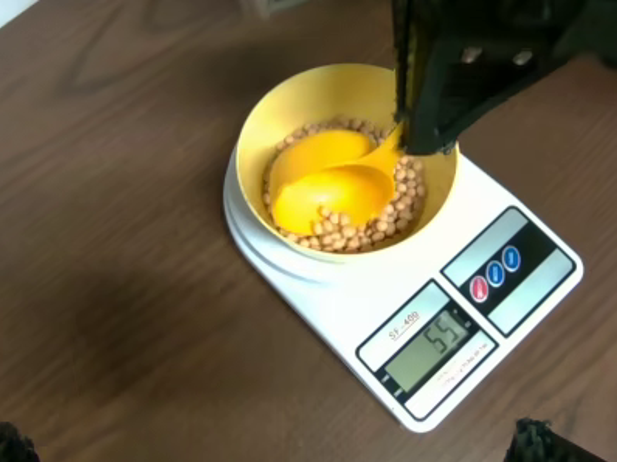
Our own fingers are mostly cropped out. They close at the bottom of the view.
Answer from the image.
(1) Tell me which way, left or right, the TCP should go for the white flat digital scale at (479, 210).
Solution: right
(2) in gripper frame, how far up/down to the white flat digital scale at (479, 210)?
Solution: down: 2.8 cm
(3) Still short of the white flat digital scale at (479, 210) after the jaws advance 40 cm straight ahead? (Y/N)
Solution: N
